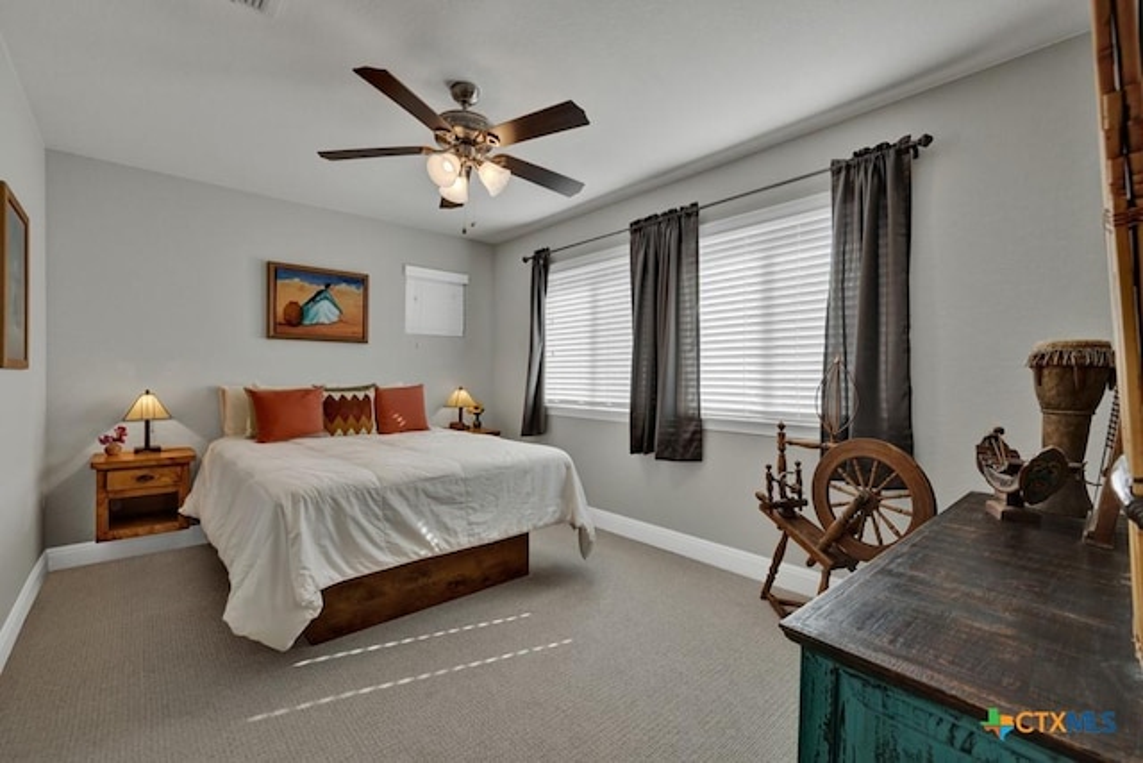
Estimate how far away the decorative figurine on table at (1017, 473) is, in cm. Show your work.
Edge pixels: (977, 469), (1070, 469)
Actual size: about 22.2 cm
Size in pixels = 1070 - 977 = 93 px
Focal length: about 510 px
Distance = focal length * actual size / size in pixels = 510 * 22.2 / 93 = 121.7 cm
